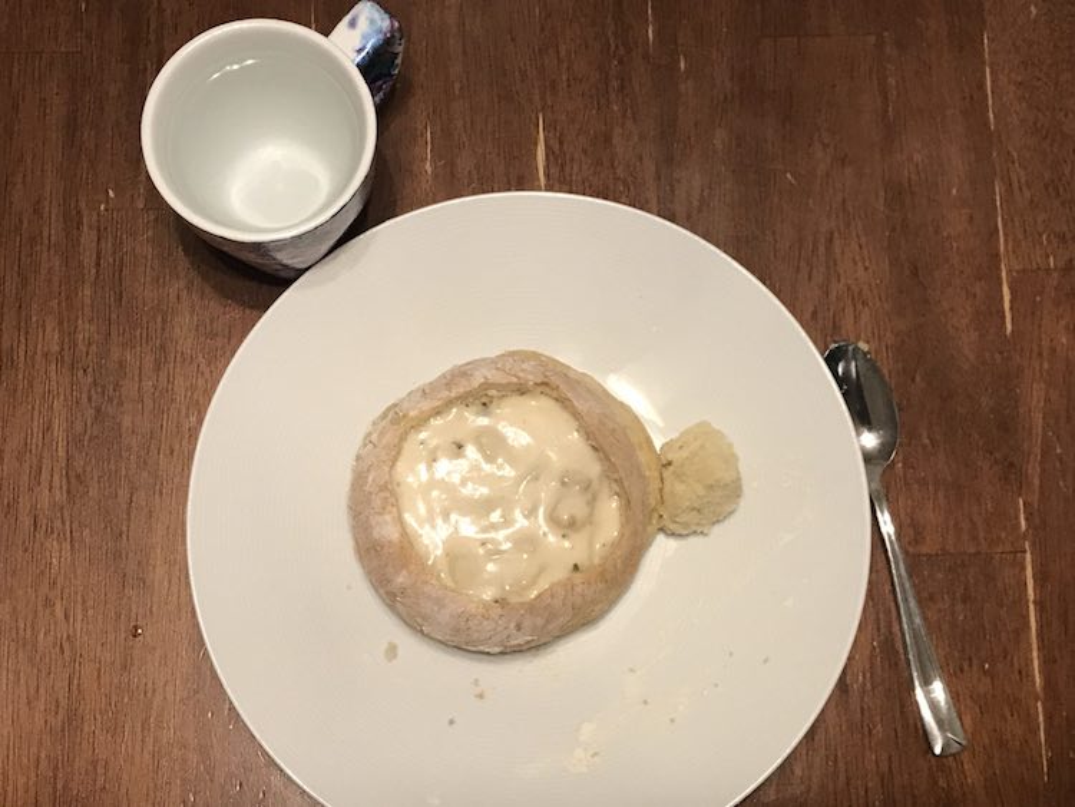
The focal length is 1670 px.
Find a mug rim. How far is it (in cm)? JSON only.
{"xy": [230, 230], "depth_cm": 62.9}
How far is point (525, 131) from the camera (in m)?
0.718
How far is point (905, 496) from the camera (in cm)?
70.4
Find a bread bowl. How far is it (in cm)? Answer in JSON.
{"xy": [508, 503], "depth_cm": 63.6}
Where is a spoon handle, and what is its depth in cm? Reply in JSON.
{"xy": [918, 641], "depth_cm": 68.7}
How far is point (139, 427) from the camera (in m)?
0.695
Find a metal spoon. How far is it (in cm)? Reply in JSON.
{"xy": [877, 457], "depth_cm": 69.5}
